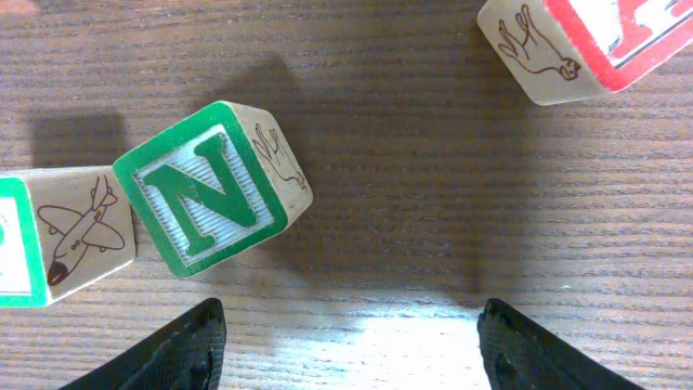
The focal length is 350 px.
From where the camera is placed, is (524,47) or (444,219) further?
(444,219)

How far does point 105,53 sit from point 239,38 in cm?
4.0

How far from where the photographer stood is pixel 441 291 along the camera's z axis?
0.340 ft

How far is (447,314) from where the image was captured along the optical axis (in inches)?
4.11

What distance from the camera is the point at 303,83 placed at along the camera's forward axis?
9.7 cm

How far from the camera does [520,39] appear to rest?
0.08 metres

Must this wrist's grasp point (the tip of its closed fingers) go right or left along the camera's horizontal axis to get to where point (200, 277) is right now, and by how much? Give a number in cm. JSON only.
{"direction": "left", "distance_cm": 4.5}

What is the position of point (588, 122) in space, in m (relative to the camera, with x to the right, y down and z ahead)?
(0.064, -0.019, 0.092)

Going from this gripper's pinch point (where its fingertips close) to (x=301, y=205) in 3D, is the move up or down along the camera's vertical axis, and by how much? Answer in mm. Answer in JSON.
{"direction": "up", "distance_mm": 31}

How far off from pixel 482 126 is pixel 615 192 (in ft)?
0.13

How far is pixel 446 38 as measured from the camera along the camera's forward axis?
0.09 meters

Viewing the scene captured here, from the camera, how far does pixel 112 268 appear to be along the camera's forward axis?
97 millimetres

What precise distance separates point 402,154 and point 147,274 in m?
0.09

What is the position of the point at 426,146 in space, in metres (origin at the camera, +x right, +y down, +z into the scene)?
(0.021, -0.013, 0.097)

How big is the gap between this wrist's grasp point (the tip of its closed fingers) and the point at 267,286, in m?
0.03

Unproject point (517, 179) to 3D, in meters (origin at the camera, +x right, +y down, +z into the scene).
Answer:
(0.046, -0.004, 0.096)

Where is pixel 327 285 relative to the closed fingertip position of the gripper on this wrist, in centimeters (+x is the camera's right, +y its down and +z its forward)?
(-0.5, -0.7, 1.1)

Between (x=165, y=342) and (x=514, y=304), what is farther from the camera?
(x=514, y=304)

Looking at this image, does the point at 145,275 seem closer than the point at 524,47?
No

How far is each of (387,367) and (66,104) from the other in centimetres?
12.5

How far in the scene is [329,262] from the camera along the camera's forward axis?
0.10 m

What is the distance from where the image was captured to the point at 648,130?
0.300 feet

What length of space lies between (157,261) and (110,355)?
39mm

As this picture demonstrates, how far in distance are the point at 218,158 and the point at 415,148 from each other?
0.05 metres

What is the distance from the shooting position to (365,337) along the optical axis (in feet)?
0.35
